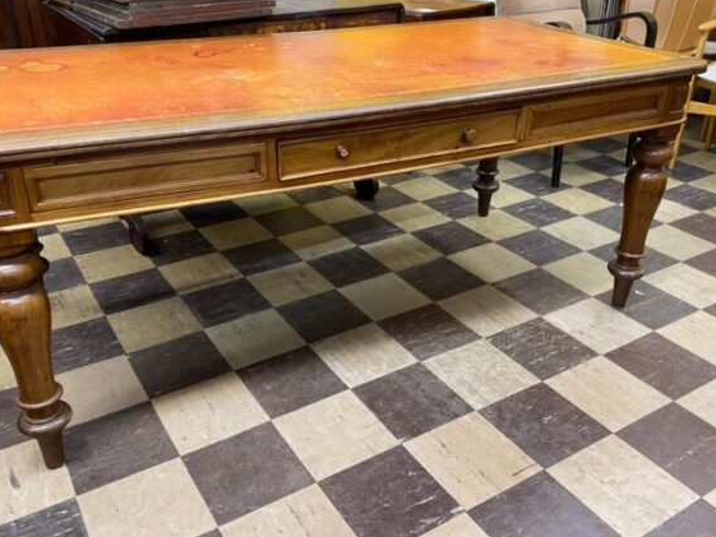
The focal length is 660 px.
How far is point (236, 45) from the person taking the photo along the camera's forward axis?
5.94 ft

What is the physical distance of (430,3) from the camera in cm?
275

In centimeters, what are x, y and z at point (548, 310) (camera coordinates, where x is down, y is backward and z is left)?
(13, -211, -60)

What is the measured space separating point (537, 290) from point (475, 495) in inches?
37.1

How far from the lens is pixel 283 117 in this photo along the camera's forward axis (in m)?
1.27

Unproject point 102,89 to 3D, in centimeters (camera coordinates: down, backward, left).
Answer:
(-38, -139, 54)

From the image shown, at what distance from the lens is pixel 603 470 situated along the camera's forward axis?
4.99 ft

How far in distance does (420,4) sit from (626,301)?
146 cm

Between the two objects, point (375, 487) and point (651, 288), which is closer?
point (375, 487)

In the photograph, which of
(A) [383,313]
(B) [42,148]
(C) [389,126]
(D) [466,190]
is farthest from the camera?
(D) [466,190]

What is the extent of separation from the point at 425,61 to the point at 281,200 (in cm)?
131

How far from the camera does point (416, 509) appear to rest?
1.41m

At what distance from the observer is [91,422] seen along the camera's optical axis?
1.63 meters

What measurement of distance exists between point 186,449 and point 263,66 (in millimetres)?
935

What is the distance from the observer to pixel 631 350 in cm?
193

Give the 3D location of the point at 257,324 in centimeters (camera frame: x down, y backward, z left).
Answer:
(17, -202, 31)

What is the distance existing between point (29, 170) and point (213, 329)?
3.11ft

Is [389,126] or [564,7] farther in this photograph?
[564,7]

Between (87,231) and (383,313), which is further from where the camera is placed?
(87,231)

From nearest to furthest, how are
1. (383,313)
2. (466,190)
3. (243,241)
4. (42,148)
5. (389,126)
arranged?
(42,148) → (389,126) → (383,313) → (243,241) → (466,190)

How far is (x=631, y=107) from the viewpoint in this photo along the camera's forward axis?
5.74 ft

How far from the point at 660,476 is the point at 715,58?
2.98 metres

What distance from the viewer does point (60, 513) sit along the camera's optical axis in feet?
4.52
